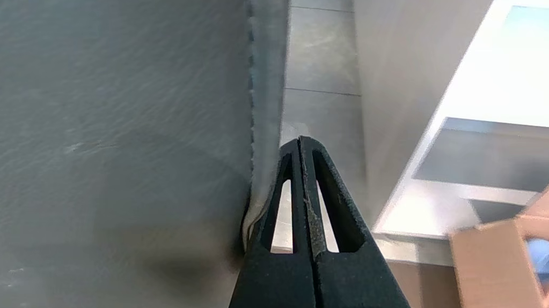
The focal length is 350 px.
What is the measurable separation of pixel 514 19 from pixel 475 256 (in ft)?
1.534

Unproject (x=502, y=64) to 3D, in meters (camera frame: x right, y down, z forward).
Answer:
(0.377, -0.148, 0.569)

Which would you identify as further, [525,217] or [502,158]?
[502,158]

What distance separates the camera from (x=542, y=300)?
55.6 centimetres

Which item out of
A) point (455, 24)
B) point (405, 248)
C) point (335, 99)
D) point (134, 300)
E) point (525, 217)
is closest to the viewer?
point (134, 300)

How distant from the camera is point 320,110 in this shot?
1185mm

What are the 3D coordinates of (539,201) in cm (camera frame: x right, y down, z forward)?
(48.3, 8.6, 62.1)

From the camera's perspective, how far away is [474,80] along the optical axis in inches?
21.16

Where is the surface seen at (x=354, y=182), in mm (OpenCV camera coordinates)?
(229, 81, 973)

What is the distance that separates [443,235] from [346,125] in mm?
499

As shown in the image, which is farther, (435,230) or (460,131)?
(460,131)

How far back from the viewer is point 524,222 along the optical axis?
0.673 meters

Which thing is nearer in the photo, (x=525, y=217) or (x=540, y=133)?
(x=525, y=217)

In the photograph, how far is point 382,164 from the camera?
2.538 ft

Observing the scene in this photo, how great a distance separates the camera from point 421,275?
2.674ft

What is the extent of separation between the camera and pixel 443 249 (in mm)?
857

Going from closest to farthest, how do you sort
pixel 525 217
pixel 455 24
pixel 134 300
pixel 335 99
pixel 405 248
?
pixel 134 300 → pixel 455 24 → pixel 525 217 → pixel 405 248 → pixel 335 99

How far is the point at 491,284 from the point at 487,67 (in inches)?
15.27

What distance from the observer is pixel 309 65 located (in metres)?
1.349

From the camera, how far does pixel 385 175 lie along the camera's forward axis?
0.734 meters

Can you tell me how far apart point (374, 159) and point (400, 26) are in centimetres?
30.9

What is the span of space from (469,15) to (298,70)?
0.901 metres

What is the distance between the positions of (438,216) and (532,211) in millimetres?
179
